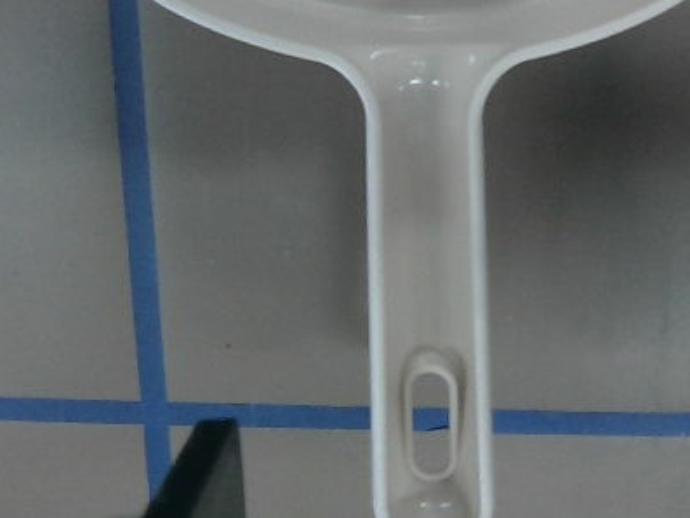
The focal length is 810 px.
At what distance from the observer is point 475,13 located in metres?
0.258

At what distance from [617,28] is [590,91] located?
0.175ft

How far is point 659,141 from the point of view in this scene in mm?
269

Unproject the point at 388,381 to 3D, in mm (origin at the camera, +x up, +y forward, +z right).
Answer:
(-31, 207, 11)

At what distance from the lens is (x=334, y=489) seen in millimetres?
318

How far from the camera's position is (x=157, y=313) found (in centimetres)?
30.4

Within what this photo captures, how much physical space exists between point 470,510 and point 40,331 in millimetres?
180

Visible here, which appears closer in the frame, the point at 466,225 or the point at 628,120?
the point at 466,225

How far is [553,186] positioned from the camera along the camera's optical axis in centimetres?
27.7

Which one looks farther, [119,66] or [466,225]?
[119,66]

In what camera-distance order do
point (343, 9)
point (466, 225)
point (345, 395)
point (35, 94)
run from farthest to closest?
point (345, 395), point (35, 94), point (343, 9), point (466, 225)

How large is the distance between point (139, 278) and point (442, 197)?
0.137 metres

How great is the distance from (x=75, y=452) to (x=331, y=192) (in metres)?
0.143

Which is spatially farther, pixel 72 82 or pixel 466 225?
pixel 72 82

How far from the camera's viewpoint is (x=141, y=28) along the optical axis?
0.902ft

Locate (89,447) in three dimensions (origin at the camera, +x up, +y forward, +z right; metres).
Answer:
(-0.071, 0.322, -0.096)

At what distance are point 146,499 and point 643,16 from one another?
0.823 feet

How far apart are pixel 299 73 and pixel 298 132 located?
0.065 feet

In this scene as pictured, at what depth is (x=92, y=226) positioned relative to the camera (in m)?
0.297

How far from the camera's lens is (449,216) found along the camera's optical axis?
0.208 m

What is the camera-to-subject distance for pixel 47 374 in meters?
0.315

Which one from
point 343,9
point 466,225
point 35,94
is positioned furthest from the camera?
point 35,94

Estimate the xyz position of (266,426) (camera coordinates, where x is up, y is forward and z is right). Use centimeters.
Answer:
(-6.3, 31.3, -2.9)
